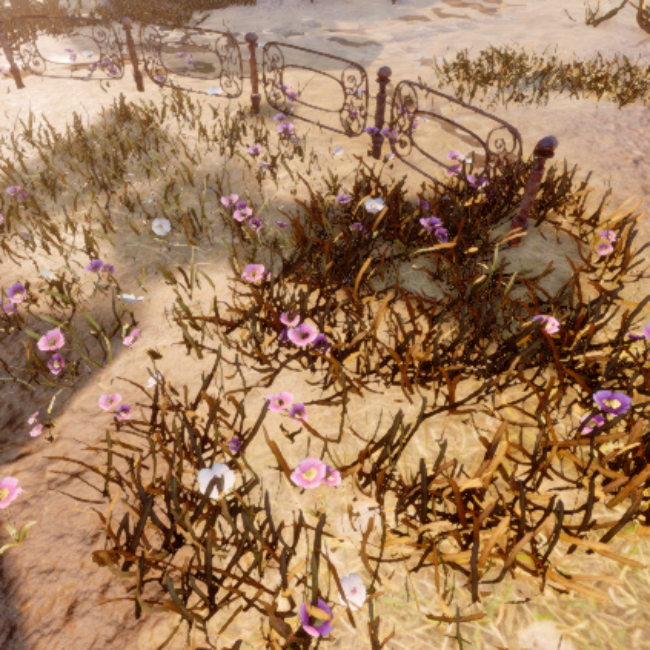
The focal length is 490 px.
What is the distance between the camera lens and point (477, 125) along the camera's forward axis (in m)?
6.28

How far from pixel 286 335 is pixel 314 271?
2.93 feet

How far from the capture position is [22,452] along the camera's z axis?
302 cm

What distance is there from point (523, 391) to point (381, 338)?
97 centimetres

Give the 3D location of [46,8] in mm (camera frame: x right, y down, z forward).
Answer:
(-6089, -6930, 10062)

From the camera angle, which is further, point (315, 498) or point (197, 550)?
point (315, 498)

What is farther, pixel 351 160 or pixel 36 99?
pixel 36 99

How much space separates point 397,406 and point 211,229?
2669mm

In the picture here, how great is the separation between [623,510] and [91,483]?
110 inches

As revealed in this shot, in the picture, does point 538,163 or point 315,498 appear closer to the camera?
point 315,498

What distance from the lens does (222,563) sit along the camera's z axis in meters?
2.34

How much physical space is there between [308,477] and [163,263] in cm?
289

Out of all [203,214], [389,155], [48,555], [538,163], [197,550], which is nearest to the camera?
[197,550]

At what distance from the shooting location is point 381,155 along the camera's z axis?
553 cm

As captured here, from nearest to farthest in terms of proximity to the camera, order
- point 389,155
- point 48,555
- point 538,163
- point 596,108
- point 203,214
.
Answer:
point 48,555
point 538,163
point 203,214
point 389,155
point 596,108

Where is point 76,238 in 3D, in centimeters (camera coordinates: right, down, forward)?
(-252, -87, 480)

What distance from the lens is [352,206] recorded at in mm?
4769

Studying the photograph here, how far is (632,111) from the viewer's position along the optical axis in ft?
21.6

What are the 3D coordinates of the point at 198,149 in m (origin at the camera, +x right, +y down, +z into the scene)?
(-1.53, -2.13, 5.77)

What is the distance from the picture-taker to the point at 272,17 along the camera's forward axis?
1048cm

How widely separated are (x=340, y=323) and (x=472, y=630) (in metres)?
2.08

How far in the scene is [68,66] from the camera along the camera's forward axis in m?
7.99

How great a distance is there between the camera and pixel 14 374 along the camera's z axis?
3.64m
